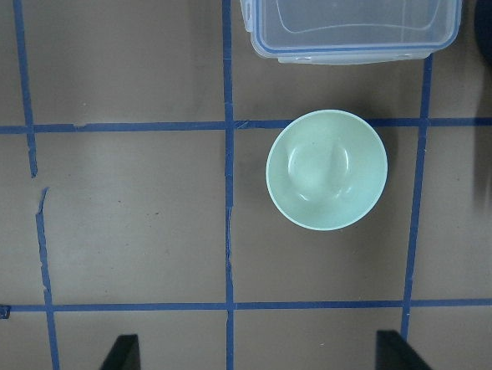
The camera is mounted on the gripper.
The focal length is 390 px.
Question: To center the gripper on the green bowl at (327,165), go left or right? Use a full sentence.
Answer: Relative to the gripper, the green bowl at (327,165) is on the right.

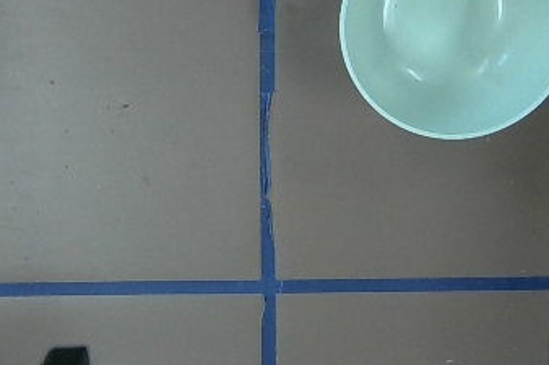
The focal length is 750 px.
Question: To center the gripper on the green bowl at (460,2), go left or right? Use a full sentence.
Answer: Relative to the gripper, the green bowl at (460,2) is on the right.

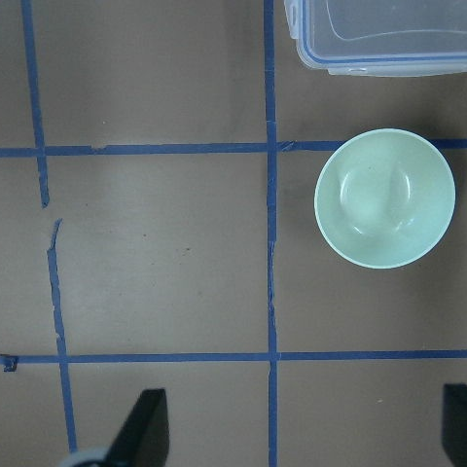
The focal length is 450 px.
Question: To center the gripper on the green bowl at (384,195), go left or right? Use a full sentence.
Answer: Relative to the gripper, the green bowl at (384,195) is on the right.

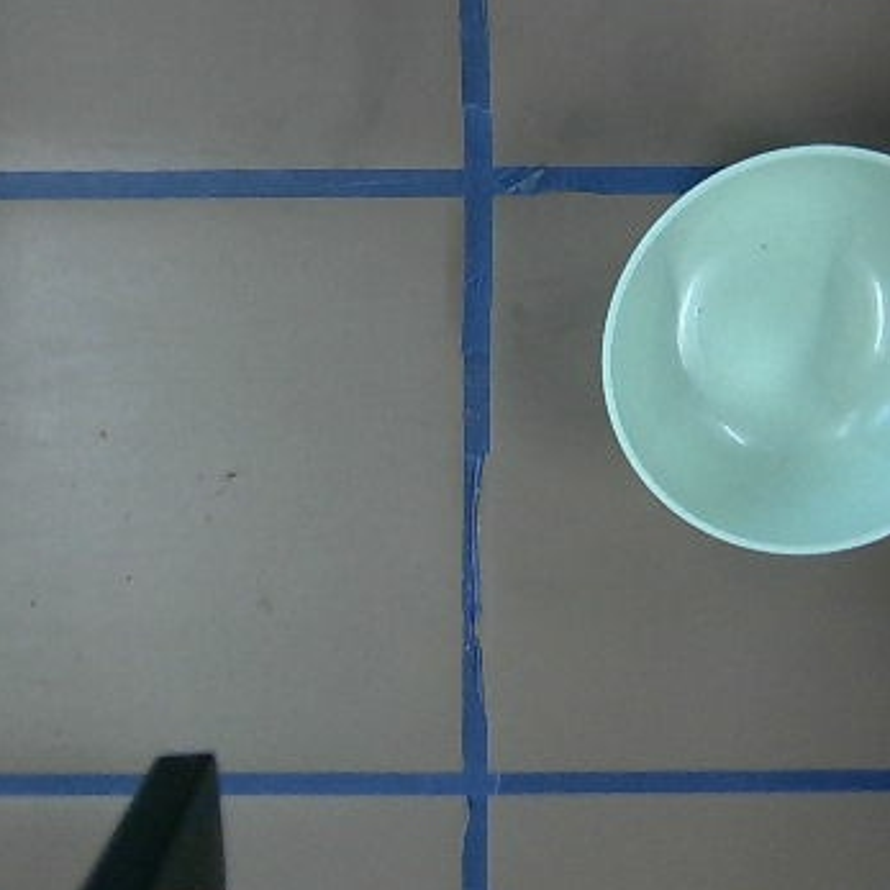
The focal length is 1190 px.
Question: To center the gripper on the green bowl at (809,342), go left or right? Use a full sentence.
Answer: Relative to the gripper, the green bowl at (809,342) is on the right.

